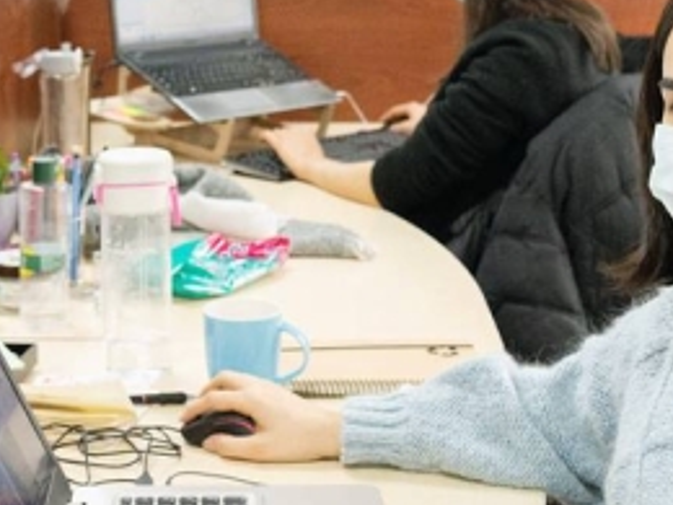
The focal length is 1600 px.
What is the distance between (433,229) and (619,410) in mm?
1239

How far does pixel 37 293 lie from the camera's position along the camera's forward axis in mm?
2051

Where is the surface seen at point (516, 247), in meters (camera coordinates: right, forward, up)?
(0.26, 2.32, 0.01)

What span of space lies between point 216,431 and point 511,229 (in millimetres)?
870

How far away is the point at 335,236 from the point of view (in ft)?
7.73

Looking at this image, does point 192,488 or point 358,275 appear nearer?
point 192,488

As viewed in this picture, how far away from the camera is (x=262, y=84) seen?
10.7ft

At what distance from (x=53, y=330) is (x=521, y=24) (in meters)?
0.95

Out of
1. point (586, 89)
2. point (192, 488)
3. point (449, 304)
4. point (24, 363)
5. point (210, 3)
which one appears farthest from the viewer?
point (210, 3)

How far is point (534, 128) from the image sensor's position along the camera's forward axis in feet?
8.21

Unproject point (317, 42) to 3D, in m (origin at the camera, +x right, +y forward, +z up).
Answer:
(-0.04, 3.43, 0.45)

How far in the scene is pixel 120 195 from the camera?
74.4 inches

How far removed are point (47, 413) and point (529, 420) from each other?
483 mm

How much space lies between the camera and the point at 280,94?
3242 mm

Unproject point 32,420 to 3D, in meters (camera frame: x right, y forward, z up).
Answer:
(-0.26, 1.37, -0.15)

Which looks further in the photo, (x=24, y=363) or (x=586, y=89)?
(x=586, y=89)

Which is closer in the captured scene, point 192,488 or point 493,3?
point 192,488

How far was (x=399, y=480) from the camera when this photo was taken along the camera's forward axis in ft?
4.98

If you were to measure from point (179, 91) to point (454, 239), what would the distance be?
0.75 meters

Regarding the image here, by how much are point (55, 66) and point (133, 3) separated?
49cm

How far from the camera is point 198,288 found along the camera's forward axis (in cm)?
210

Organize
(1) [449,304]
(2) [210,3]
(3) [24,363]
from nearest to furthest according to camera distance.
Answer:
(3) [24,363] < (1) [449,304] < (2) [210,3]

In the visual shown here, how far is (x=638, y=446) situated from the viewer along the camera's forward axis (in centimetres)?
129
